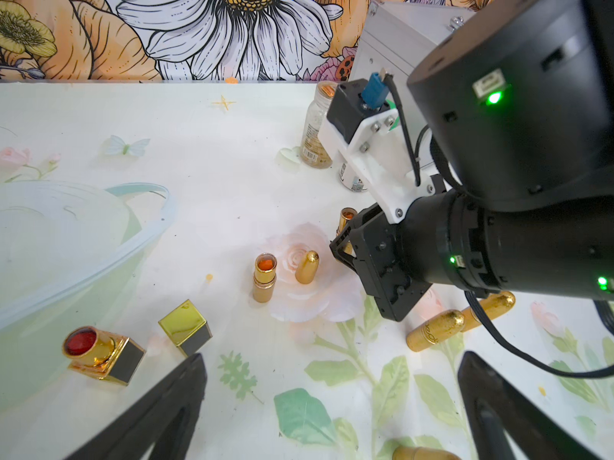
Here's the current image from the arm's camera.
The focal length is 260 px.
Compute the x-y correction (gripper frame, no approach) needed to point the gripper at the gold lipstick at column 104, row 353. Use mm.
140 left, then 50 down

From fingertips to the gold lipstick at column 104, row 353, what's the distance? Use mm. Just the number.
155

